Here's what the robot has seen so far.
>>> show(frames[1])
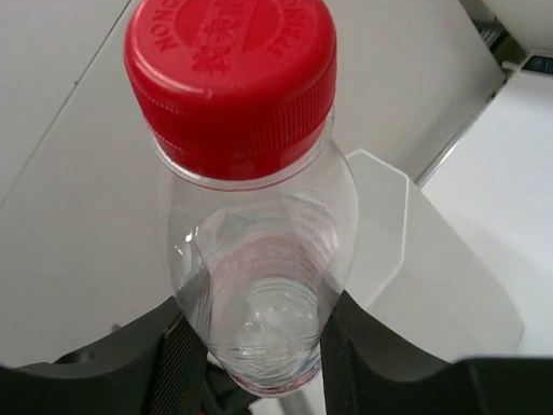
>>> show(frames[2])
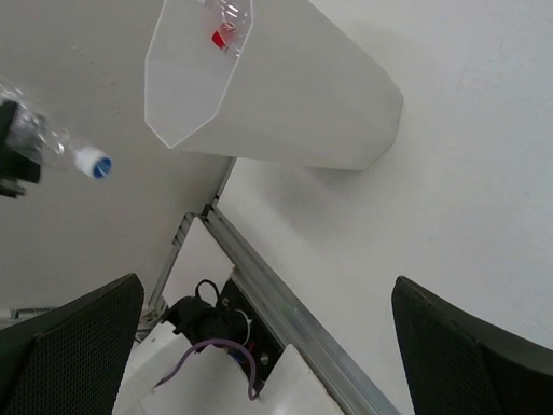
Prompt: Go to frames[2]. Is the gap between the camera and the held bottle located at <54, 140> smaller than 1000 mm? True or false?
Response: True.

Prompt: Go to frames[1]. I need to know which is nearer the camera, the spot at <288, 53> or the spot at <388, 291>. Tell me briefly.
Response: The spot at <288, 53> sits closer.

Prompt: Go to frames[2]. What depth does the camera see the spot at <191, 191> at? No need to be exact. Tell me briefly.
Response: The spot at <191, 191> sits about 946 mm away.

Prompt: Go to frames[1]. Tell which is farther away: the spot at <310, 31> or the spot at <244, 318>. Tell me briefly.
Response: I'd go with the spot at <244, 318>.

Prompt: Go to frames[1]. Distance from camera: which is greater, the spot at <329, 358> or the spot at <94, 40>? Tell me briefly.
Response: Probably the spot at <94, 40>.

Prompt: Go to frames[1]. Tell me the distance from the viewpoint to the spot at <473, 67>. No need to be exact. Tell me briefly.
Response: Around 755 mm.

